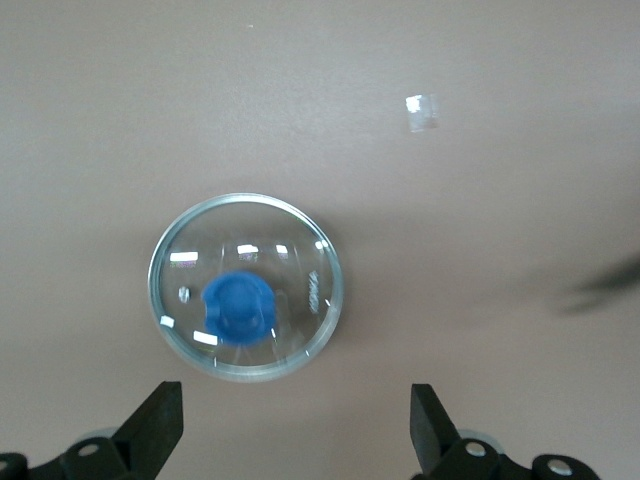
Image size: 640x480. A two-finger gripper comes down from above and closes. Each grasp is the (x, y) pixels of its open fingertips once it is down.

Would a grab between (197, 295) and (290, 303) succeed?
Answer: Yes

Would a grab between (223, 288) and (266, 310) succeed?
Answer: No

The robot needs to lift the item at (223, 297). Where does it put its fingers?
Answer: [[200, 277], [287, 320]]

